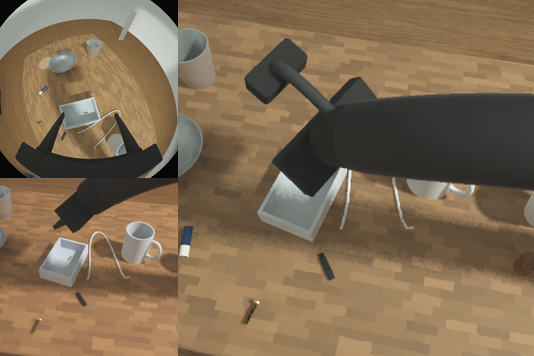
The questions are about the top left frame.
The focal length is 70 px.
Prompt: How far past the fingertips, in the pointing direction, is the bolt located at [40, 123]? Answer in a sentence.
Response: Along where the gripper points, the separation between its tips and the bolt located at [40, 123] is 47 mm.

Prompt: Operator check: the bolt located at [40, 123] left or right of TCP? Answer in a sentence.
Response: Relative to the gripper, the bolt located at [40, 123] is on the left.

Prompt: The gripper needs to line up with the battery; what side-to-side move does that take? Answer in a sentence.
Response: Lining my fingers up with the battery takes a sideways move of 216 mm to the left.

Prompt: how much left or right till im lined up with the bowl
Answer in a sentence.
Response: The side-to-side move that centers the gripper on the bowl is 152 mm to the left.

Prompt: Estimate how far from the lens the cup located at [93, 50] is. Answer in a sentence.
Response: The depth at the cup located at [93, 50] is 304 mm.

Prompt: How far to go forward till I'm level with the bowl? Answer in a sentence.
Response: Only counting the approach direction, the bowl is forward of the fingertip plane by 275 mm.

